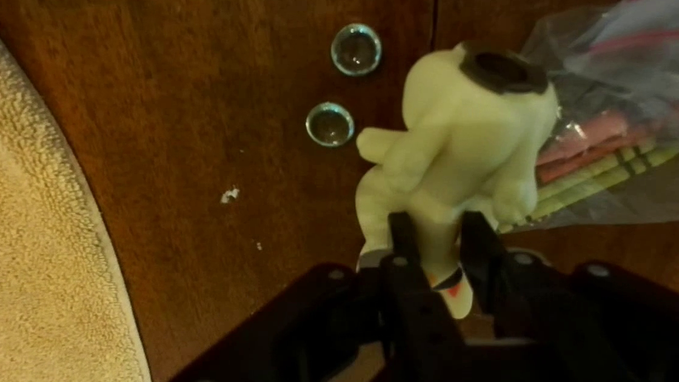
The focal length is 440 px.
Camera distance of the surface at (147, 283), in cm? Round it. Its depth is about 25 centimeters.
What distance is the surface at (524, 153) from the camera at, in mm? The depth is 124 millimeters.
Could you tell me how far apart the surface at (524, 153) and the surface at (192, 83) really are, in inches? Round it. Around 5 inches.
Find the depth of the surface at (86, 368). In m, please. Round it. Approximately 0.28 meters.
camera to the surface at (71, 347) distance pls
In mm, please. It's 267 millimeters away.
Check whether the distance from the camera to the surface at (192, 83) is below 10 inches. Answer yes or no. yes
